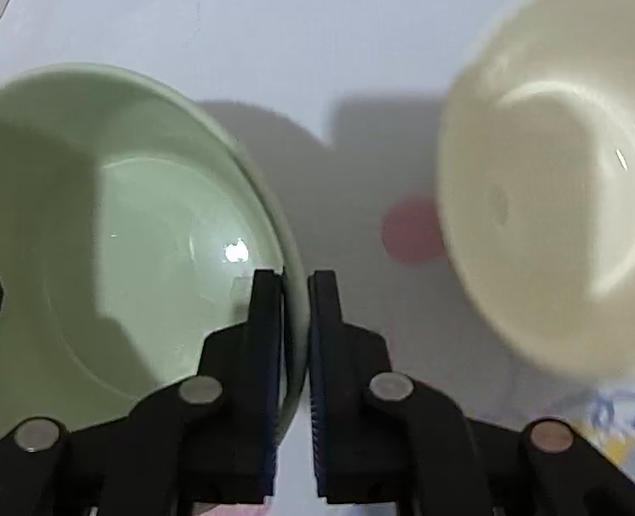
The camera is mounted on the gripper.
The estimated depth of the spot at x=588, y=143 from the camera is 7.0 in.
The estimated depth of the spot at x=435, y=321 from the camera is 7.4 in.
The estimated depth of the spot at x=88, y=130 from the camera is 5.4 in.
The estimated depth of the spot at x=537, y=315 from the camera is 6.1 in.
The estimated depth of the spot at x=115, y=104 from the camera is 4.8 in.
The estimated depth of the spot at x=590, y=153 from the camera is 7.0 in.
